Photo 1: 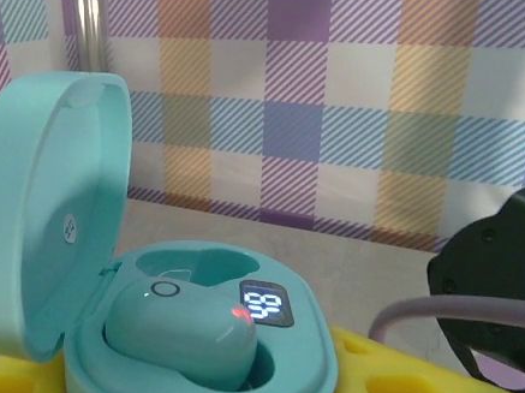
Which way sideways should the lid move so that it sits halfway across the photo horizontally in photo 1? Right
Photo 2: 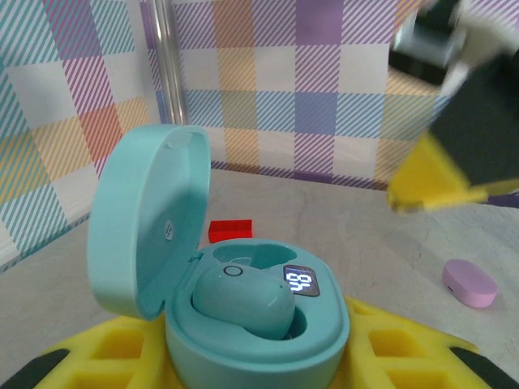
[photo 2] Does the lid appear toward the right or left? Left
